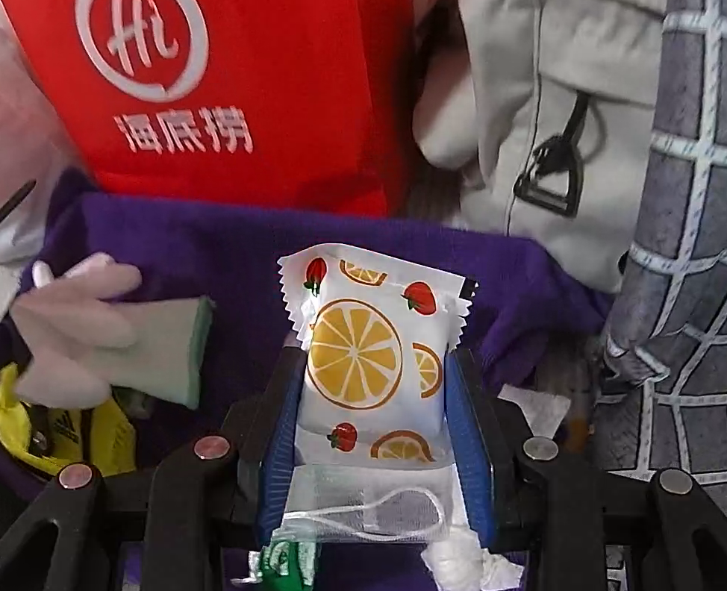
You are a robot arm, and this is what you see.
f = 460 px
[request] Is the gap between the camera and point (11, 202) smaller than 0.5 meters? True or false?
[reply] True
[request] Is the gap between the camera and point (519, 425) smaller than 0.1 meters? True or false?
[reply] True
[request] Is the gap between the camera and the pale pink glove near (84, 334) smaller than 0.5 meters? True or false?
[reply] True
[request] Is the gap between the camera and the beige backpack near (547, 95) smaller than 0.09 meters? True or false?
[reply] False
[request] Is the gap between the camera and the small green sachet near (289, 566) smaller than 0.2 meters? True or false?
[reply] True
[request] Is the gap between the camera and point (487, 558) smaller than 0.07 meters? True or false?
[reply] False
